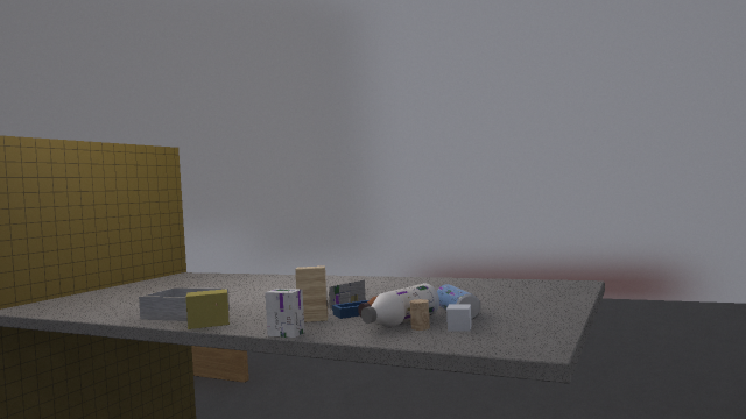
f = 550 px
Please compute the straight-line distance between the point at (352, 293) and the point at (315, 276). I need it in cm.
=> Around 19.5 centimetres
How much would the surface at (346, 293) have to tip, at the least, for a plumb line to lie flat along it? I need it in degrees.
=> Around 0 deg
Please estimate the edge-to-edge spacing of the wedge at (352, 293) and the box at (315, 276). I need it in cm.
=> Around 9.1 centimetres
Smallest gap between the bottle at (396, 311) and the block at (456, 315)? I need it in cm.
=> Around 5.9 centimetres
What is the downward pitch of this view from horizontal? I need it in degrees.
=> Around 2 deg
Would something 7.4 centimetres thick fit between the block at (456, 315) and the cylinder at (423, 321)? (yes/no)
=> No
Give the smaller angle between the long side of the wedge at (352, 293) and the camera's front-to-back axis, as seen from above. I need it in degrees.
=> Around 47 deg
